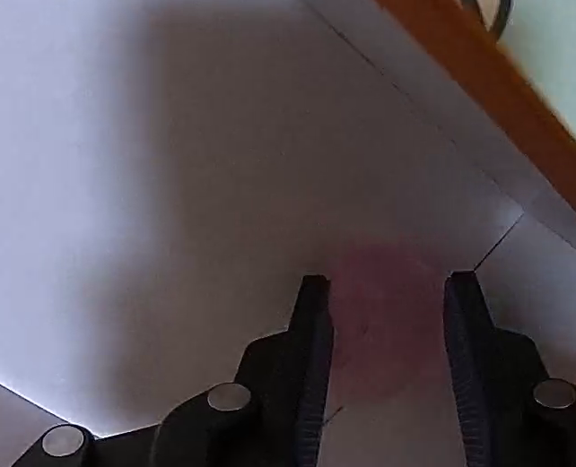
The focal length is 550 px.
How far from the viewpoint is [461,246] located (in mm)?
128

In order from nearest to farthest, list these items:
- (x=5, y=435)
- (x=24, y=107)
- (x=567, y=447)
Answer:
(x=567, y=447)
(x=24, y=107)
(x=5, y=435)

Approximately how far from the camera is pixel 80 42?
0.306ft

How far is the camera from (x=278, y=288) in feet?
0.409

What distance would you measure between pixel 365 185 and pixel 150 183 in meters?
0.045

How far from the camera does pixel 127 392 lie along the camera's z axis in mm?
133

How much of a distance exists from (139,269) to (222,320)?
2.3 centimetres

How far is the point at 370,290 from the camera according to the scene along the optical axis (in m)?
0.129

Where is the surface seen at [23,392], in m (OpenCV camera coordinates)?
(-0.070, 0.043, 0.129)

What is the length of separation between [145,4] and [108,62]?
13 mm

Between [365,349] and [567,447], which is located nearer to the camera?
[567,447]

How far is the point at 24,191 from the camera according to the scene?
105 mm

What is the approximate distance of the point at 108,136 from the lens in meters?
0.102

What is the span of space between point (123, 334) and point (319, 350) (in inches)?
2.03

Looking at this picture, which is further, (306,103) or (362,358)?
(362,358)

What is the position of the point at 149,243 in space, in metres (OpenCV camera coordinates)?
(-0.029, 0.003, 0.115)

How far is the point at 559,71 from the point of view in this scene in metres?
0.113

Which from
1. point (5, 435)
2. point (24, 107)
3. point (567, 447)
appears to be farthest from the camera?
point (5, 435)

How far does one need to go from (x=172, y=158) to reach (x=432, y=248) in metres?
0.063

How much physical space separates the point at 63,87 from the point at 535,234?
0.360ft

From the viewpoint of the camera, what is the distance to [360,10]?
9.0cm

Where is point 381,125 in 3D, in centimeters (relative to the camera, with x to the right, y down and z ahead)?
(1.9, -2.2, 11.1)

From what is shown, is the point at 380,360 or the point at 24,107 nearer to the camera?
the point at 24,107
